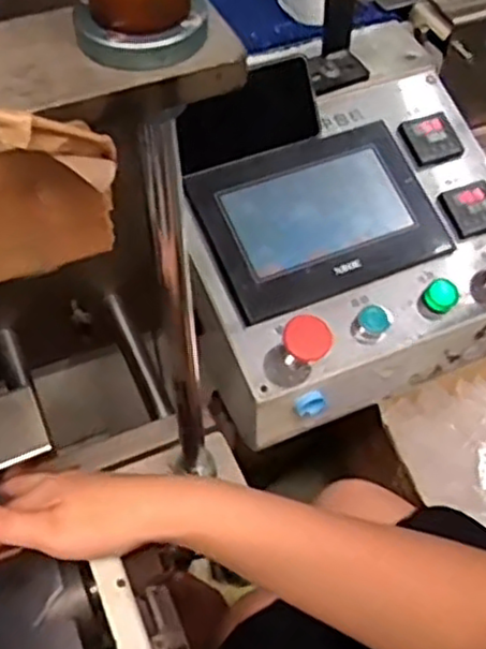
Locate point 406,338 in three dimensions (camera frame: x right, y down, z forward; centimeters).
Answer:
(14.2, 1.2, 65.1)

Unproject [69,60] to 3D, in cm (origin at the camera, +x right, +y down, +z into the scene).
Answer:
(-6.9, -10.4, 30.2)

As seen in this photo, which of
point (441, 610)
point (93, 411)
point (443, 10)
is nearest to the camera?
point (441, 610)

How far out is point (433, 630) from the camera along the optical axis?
419 mm

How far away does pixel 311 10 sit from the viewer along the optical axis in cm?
77.4

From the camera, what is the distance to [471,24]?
2.557ft

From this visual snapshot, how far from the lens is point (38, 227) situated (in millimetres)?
322

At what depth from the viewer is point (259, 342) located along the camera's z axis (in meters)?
0.629

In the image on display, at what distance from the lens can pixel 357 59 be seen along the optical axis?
75.9cm

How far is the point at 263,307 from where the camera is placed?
636 mm

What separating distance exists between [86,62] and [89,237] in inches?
2.87

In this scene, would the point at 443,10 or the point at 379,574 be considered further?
the point at 443,10

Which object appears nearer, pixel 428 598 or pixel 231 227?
pixel 428 598

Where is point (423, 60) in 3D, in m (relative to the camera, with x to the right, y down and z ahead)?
(0.184, -0.269, 0.768)

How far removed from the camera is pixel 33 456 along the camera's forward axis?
52.3 centimetres

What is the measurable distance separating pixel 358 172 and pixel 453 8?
0.241 metres

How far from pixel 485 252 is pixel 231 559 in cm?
39.2

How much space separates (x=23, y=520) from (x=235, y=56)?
0.928ft

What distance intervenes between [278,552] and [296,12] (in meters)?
0.583

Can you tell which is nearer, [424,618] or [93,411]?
[424,618]

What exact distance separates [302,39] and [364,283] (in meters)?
0.300

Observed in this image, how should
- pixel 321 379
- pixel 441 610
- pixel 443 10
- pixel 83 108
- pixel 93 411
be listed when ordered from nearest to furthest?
pixel 83 108
pixel 441 610
pixel 321 379
pixel 443 10
pixel 93 411

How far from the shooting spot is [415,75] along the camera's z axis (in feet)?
2.440
